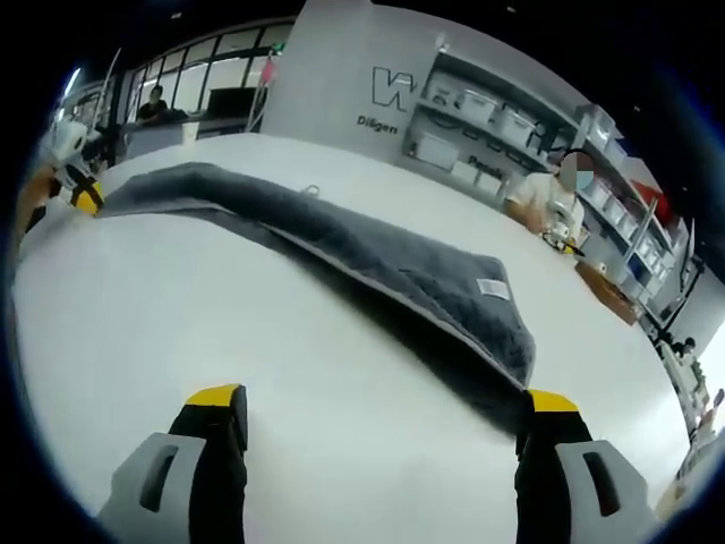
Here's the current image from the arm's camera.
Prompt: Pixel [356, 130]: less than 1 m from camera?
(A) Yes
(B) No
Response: (B) No

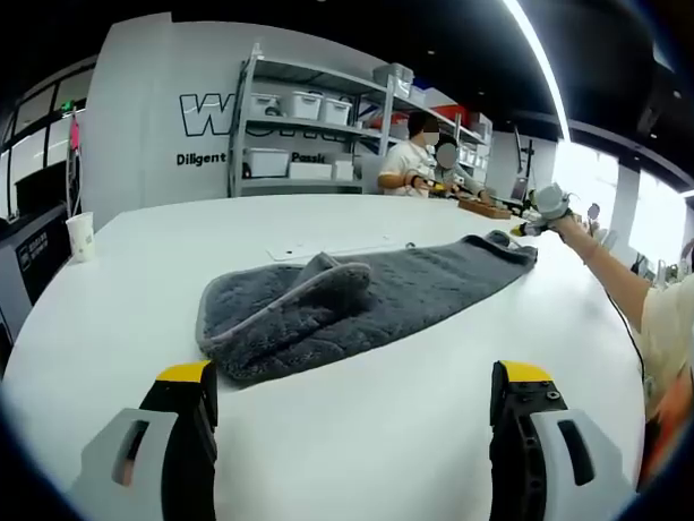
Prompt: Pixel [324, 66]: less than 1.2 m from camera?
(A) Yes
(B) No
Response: (B) No

